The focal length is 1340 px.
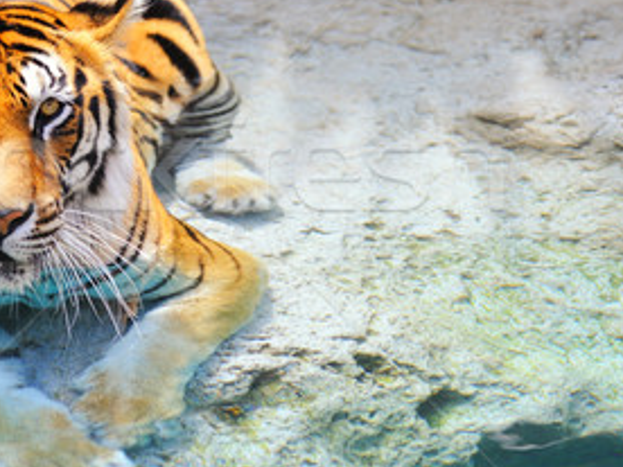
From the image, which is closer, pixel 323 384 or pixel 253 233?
pixel 323 384

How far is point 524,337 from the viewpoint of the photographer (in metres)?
3.23

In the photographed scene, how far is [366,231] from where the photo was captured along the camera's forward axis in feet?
11.9

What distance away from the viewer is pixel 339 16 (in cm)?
495

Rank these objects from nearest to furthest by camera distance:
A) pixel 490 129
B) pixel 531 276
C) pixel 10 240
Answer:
pixel 10 240 → pixel 531 276 → pixel 490 129

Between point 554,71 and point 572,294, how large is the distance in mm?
1330

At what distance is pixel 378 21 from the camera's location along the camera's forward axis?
194 inches

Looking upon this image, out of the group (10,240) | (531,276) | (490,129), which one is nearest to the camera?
(10,240)

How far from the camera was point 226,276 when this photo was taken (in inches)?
126

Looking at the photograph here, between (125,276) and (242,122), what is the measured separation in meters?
1.31

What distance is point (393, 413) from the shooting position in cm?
296

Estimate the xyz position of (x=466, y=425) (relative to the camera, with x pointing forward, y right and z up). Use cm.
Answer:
(295, 33, -41)

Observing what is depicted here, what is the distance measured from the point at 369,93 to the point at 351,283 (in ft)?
3.93

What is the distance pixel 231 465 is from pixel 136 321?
18.1 inches

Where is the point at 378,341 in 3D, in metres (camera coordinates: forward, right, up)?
(3.16, 0.15, -0.25)

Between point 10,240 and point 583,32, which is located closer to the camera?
point 10,240

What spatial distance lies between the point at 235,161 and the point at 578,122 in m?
1.08

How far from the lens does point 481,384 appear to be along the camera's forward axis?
3.07 meters

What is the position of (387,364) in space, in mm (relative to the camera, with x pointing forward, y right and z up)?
(3098, 170, -297)

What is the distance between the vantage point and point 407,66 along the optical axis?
4596 millimetres

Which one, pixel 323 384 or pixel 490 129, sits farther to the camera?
pixel 490 129

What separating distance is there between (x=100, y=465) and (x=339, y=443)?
20.4 inches

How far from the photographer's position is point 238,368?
304cm
